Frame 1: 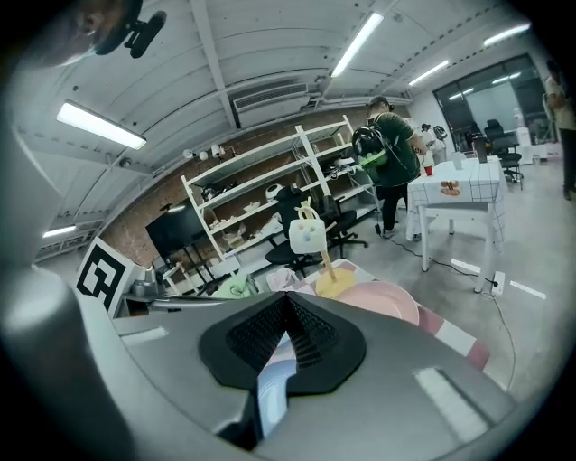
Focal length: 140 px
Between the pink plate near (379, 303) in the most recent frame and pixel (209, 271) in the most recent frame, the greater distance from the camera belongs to pixel (209, 271) in the most recent frame.
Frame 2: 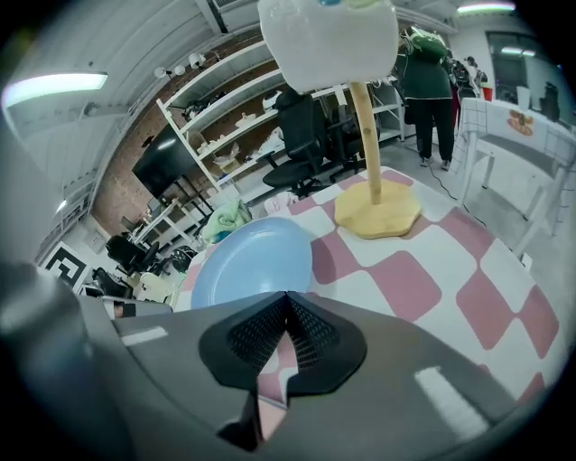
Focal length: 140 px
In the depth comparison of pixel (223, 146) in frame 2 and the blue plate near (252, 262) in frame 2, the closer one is the blue plate near (252, 262) in frame 2.
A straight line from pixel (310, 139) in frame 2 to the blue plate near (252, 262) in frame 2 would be 4 feet long.
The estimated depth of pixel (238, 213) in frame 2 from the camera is 3 feet.
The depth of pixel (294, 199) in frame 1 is 5 feet.
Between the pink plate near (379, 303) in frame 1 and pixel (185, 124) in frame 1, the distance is 10 feet.
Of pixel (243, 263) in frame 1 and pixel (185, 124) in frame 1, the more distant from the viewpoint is pixel (243, 263) in frame 1.
